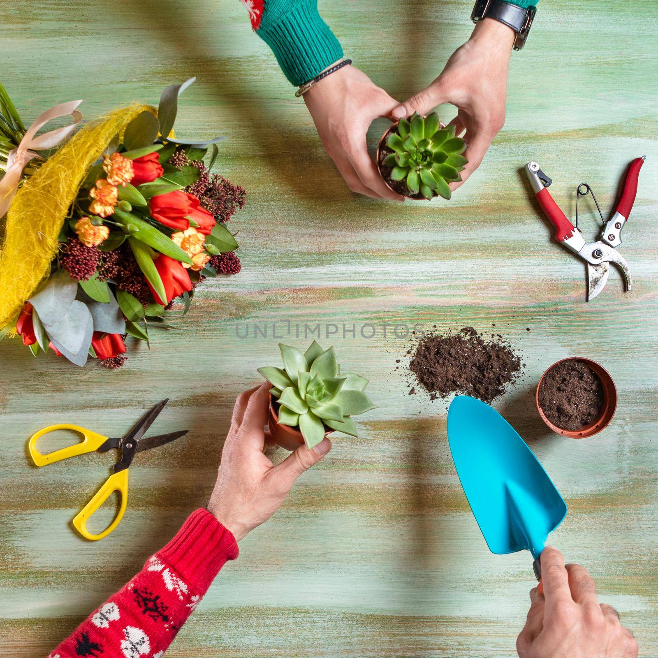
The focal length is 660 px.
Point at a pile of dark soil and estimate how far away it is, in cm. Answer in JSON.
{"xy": [465, 364], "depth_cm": 75.2}
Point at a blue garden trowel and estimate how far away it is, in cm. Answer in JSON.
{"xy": [503, 481], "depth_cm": 72.9}
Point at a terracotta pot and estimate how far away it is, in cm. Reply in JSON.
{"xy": [384, 154], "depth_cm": 66.6}
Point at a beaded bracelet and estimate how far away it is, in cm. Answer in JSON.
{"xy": [320, 77], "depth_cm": 67.1}
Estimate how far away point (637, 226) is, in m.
0.77
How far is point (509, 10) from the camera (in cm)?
66.9
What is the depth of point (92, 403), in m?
0.76
